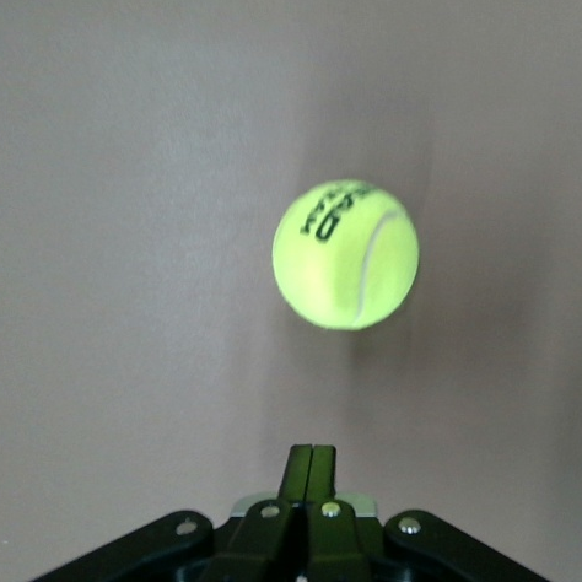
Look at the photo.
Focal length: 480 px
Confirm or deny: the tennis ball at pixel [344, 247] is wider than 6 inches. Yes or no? no
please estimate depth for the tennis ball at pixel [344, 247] 18.6 centimeters
